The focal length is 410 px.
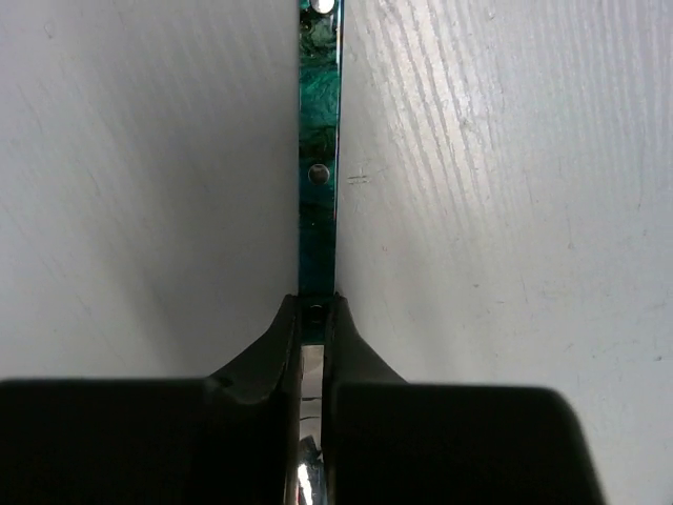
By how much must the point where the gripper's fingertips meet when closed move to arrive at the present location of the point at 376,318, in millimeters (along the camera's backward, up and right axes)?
(-3, -5, 21)

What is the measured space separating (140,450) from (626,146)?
15.4 cm

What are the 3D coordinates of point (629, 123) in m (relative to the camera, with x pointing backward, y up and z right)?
(-0.127, 0.042, 0.091)

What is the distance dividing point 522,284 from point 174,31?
0.139 meters

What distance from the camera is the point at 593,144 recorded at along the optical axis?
129 millimetres

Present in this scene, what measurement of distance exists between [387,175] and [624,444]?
0.527ft

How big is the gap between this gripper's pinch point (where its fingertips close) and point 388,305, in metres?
0.025

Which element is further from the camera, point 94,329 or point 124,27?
point 94,329

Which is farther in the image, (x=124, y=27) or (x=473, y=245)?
(x=473, y=245)

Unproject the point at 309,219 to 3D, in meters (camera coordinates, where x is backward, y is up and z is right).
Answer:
(-0.134, 0.013, -0.009)

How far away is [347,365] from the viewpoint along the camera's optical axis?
3.32 inches

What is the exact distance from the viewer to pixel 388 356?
0.522 feet

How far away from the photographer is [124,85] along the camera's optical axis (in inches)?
4.79

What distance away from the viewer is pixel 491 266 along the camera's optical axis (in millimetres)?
145

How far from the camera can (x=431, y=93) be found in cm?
12.3

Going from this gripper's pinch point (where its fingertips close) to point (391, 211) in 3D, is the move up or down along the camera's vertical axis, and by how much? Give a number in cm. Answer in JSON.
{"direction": "up", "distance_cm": 3.2}

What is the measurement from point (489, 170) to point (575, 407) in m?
0.110

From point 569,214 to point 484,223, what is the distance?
29mm

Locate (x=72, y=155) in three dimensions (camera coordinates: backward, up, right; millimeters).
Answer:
(-129, 33, -84)

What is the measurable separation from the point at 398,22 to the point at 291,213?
65 millimetres

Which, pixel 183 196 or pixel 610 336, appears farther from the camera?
pixel 610 336

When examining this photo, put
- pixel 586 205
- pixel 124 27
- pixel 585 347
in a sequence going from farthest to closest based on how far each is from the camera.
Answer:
pixel 585 347 → pixel 586 205 → pixel 124 27

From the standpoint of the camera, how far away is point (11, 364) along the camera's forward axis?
160 millimetres

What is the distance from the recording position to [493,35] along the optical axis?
11.7 cm

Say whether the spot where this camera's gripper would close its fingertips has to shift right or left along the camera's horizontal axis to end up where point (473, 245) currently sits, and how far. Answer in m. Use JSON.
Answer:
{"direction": "right", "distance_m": 0.054}

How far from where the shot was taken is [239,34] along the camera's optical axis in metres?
0.117

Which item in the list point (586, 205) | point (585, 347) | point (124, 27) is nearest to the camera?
point (124, 27)
